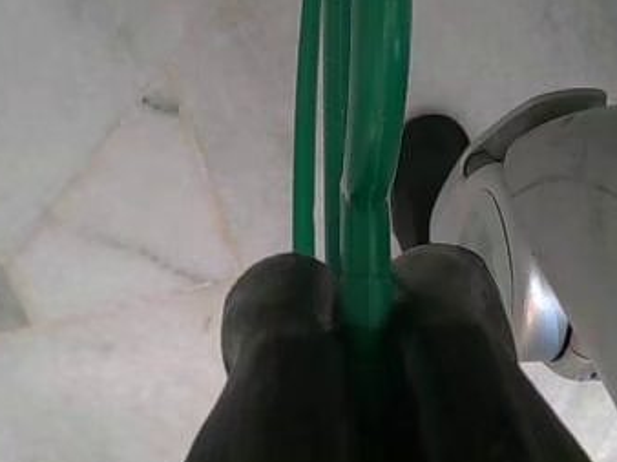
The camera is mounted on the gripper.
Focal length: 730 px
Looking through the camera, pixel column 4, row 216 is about 24.8 inches away.
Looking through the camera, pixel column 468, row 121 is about 23.3 inches away.
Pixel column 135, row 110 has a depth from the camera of 23.9 inches.
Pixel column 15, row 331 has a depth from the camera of 25.5 inches.
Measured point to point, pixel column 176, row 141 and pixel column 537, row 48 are 11.7 inches apart.
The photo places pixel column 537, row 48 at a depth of 22.8 inches.
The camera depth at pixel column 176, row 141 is 24.0 inches.
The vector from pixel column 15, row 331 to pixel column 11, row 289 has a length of 1.5 inches.
